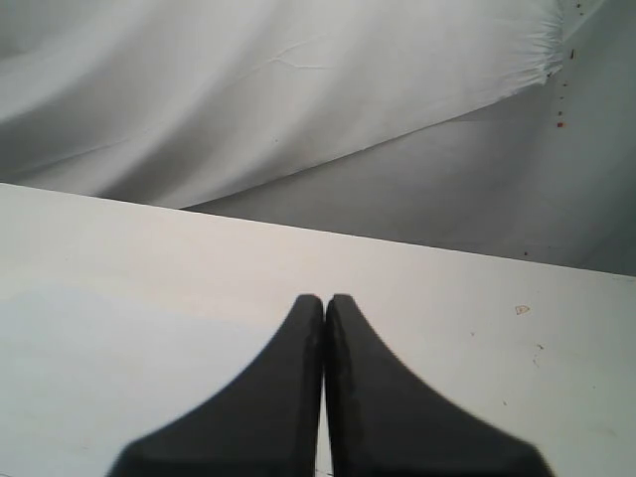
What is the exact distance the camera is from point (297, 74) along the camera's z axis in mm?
942

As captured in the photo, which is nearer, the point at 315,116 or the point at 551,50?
the point at 551,50

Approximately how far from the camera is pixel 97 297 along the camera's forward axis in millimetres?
569

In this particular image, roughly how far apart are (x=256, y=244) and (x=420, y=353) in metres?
0.314

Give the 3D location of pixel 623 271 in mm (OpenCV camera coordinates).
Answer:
(558, 95, 901)

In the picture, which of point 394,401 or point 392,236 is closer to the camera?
point 394,401

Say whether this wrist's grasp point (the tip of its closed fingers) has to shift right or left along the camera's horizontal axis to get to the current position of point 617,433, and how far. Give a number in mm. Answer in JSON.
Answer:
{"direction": "right", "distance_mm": 240}

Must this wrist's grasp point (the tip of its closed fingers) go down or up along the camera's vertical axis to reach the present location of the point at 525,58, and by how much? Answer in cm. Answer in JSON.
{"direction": "up", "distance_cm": 29.9}

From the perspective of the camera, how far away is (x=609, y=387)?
0.448 m

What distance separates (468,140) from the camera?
2.947ft

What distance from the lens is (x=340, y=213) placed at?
3.440 ft

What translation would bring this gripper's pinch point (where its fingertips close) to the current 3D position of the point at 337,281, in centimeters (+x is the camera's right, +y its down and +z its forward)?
(2.4, 4.5, 49.8)

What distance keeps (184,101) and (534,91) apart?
2.226 ft

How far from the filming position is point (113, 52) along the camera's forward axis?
1038mm

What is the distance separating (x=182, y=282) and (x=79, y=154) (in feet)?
2.479

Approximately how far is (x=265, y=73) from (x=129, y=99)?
1.102 feet

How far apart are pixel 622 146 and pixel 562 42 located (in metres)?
0.202

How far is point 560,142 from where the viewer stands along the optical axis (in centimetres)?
85.2

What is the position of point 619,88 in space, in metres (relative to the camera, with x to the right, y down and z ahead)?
(0.486, -0.210, 0.794)

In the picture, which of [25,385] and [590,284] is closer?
[25,385]

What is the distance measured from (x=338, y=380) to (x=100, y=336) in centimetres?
47.8

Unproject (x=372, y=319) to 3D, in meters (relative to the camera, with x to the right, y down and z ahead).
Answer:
(0.061, 0.111, 0.541)

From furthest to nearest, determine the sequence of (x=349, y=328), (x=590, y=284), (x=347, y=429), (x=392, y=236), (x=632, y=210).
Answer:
(x=392, y=236)
(x=632, y=210)
(x=590, y=284)
(x=349, y=328)
(x=347, y=429)

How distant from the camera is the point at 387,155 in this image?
0.959 meters

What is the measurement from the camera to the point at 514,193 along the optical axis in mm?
912

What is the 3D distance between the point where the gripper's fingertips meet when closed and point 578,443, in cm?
36.2

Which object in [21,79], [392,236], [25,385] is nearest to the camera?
[25,385]
